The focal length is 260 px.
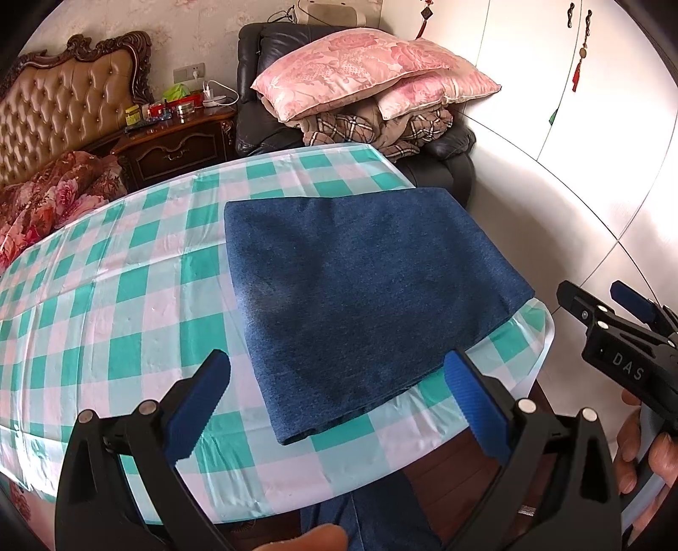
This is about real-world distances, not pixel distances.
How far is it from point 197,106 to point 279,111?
0.68 meters

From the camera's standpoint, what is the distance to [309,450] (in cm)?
19.3

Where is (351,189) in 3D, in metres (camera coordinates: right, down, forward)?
(0.021, -0.157, 0.440)

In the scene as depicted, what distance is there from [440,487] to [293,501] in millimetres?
821

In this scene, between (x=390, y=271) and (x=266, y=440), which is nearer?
(x=266, y=440)

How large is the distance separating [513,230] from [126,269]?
1177mm

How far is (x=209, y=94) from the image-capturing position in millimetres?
909

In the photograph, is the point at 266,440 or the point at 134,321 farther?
the point at 134,321

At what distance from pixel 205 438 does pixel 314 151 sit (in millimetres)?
554

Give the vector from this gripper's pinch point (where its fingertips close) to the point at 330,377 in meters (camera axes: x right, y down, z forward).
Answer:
(-0.007, 0.046, 0.076)

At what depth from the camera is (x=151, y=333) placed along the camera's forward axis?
0.24 meters

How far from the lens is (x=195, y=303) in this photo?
0.28 metres

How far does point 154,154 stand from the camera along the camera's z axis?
81.0 centimetres

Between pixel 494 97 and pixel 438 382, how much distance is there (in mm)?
1063

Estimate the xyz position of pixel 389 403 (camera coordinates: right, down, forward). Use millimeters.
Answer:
(47, 116, 223)

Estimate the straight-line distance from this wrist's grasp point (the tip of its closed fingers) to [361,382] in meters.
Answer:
0.09

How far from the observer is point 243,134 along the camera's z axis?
67.4 cm

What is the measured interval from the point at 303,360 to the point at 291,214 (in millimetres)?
189

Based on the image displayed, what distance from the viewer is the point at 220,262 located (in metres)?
0.32

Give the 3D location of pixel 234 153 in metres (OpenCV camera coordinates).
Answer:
(-0.473, -0.570, 1.016)

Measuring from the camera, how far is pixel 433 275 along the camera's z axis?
0.916ft

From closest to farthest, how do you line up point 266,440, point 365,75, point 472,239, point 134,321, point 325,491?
point 325,491 → point 266,440 → point 134,321 → point 472,239 → point 365,75

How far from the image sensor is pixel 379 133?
75.9 centimetres

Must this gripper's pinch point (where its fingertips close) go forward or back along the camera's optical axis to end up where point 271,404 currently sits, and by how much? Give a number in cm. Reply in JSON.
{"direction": "forward", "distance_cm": 5.8}

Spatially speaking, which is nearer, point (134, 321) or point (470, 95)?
point (134, 321)

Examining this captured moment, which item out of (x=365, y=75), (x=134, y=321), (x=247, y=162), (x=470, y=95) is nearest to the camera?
(x=134, y=321)

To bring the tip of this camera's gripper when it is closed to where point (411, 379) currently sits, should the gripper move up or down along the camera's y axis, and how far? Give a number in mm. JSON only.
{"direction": "down", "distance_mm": 54}
